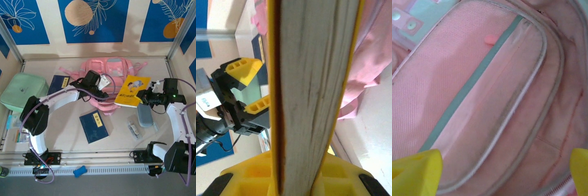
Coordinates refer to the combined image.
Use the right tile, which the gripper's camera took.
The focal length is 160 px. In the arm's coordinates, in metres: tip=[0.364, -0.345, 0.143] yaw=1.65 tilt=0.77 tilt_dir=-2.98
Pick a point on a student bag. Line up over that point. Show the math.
Student bag: at (494, 81)
Spot straight below the gripper: (511, 154)
Gap right in the picture ~ -0.015 m
Gap up in the picture ~ 0.073 m
Picture right, in the arm's axes = (cos(yaw), sin(yaw)) = (cos(1.65), sin(1.65)) = (-0.079, 0.997)
Picture up, in the arm's axes = (-sin(yaw), cos(yaw)) = (-0.997, -0.079)
Move = gap right * picture right + gap up * picture up = -0.015 * (-0.079, 0.997) + 0.073 * (-0.997, -0.079) = (-0.072, -0.021) m
Target = tip + move = (0.364, -0.345) + (-0.072, -0.021) = (0.292, -0.366) m
Distance to move = sqrt((-0.072)**2 + (-0.021)**2) = 0.075 m
Lined up already (within 0.02 m)? 0.075 >= 0.02, so no
